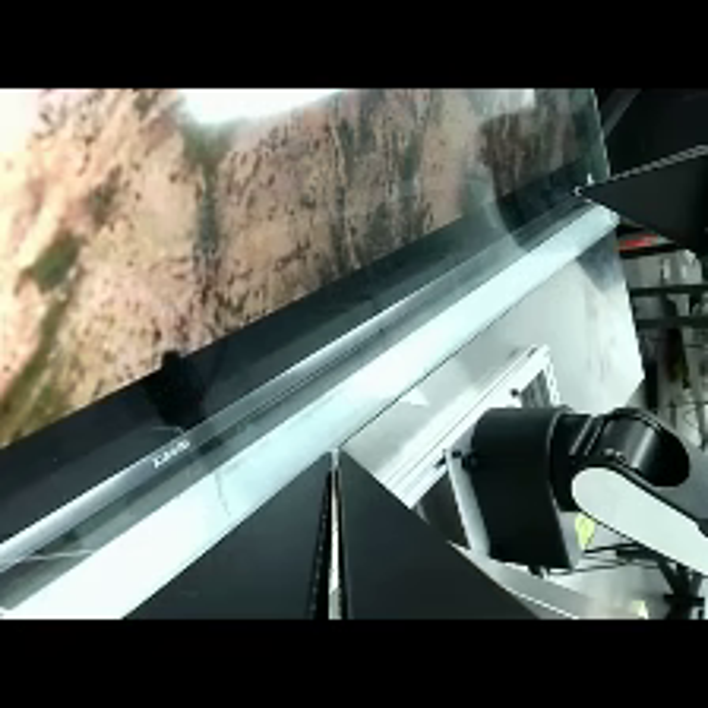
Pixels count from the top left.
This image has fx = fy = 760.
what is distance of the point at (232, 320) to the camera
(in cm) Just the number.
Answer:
47.7
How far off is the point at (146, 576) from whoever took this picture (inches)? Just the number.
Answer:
16.2
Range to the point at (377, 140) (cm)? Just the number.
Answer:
61.4
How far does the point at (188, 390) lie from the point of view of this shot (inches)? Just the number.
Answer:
17.6
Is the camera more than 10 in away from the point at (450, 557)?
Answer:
No.
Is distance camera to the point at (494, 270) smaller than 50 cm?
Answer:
No.
